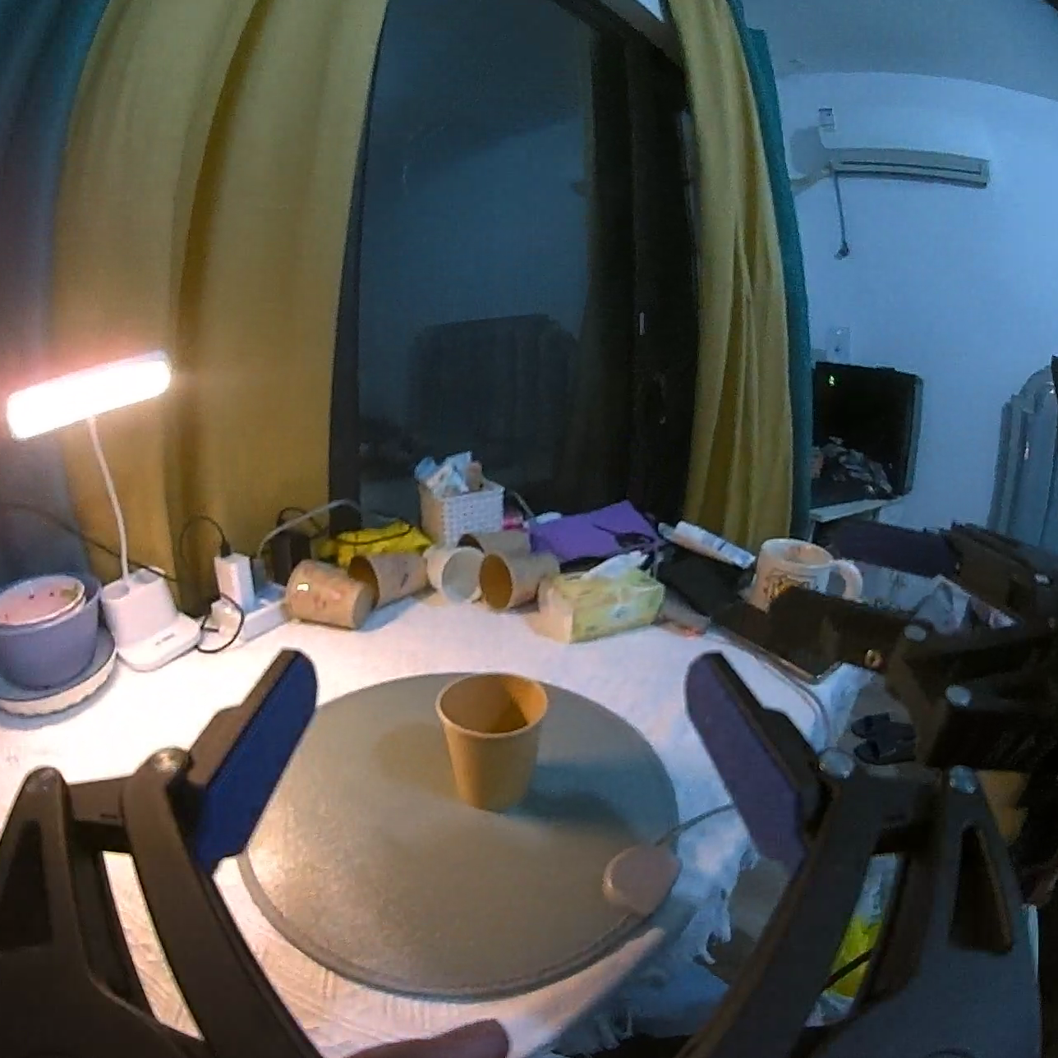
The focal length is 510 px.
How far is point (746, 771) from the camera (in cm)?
8.1
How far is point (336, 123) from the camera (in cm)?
44.3
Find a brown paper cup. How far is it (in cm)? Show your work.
Location: (324, 594)
Edges: (323, 623), (337, 567)
Span in the image = √((337 − 323)² + (623 − 567)²) = 58 px
True span ≈ 6.7 cm
Distance from the camera = focal length × true span / span in the image = 510 × 6.7 / 58 = 58.9 cm
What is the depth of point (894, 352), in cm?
149.6
